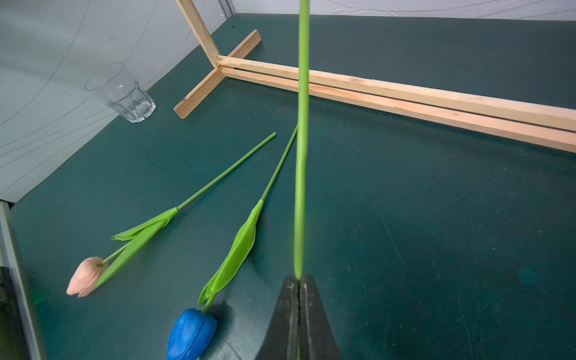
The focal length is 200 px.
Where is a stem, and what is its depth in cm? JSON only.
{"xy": [273, 134], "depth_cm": 33.0}
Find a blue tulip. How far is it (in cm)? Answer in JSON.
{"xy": [195, 328], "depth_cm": 18.0}
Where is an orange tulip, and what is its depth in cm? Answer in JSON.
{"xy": [88, 271], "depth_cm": 24.9}
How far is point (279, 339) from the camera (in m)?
0.064
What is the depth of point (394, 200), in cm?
23.1
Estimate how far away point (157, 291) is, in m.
0.242
